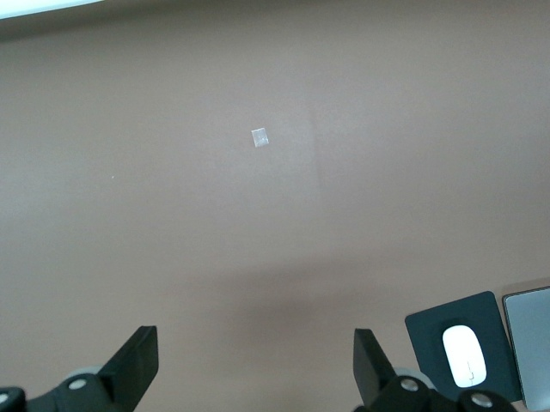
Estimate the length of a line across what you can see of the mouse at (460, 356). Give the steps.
Real size ≈ 5.8 cm
Endpoints: (448, 360), (481, 350)
Size in pixels = √((481 - 448)² + (360 - 350)²) = 34 px
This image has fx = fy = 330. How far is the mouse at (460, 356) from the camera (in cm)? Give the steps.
Depth = focal length · real size / size in pixels = 330 · 5.8 / 34 = 56.3 cm
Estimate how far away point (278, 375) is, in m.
0.61
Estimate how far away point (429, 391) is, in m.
0.10
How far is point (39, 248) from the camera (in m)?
0.62
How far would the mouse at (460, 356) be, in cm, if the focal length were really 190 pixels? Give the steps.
Depth = focal length · real size / size in pixels = 190 · 5.8 / 34 = 32.4 cm
